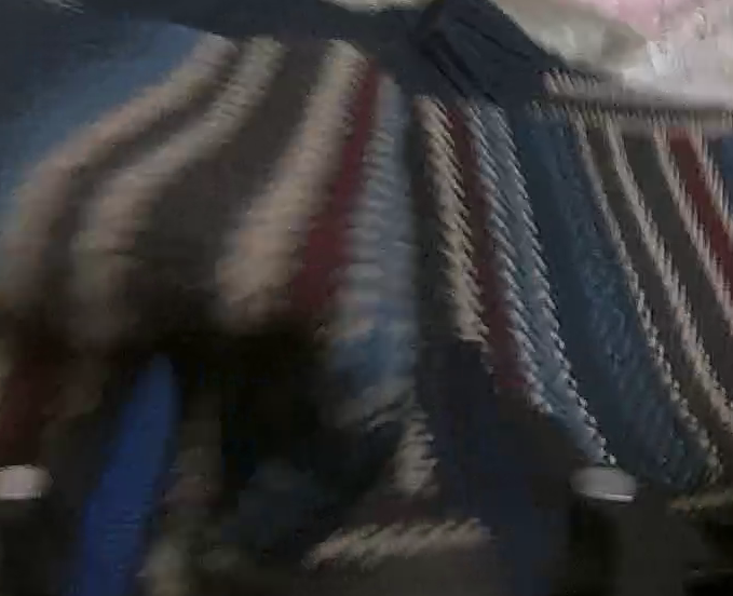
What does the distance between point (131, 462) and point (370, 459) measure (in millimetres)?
76

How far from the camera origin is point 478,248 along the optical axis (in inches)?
8.09

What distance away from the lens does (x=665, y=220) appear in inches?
9.30

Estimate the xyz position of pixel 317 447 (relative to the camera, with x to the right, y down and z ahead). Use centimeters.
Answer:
(-1.1, 3.5, 15.4)

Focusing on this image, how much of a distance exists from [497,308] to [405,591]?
8.8 centimetres

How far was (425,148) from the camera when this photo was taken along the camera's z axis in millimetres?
216

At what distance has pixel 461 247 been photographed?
0.204 meters

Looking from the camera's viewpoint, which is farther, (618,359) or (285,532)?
(618,359)

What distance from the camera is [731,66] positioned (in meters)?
0.314

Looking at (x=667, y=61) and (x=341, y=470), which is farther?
(x=667, y=61)

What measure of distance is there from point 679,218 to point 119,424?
0.725ft

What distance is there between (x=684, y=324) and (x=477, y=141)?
9.9 cm

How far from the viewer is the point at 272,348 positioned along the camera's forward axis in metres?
0.152

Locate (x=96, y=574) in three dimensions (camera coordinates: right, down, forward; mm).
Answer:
(-32, 35, 73)

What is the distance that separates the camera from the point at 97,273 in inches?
5.54

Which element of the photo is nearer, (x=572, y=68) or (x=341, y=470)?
(x=341, y=470)

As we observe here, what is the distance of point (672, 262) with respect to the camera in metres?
0.227
